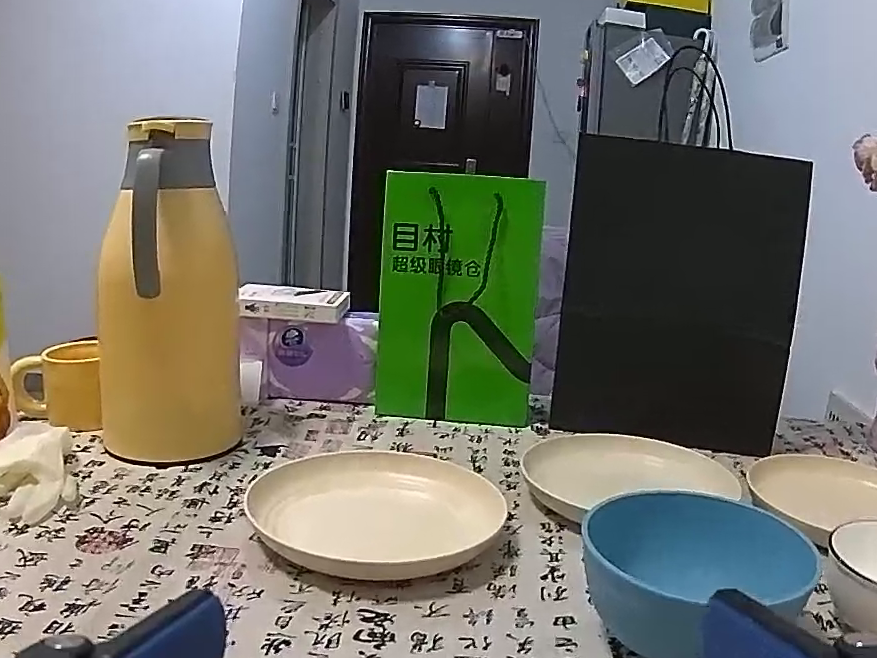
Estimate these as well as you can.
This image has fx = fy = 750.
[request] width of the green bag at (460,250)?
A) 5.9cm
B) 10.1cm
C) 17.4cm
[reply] C)
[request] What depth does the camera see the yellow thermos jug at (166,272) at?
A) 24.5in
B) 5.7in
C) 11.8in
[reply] A)
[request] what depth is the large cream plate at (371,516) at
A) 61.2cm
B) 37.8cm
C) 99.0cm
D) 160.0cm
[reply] A)
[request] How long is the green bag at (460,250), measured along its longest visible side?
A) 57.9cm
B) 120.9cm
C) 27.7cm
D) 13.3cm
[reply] C)
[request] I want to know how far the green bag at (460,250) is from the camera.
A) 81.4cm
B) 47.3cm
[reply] A)
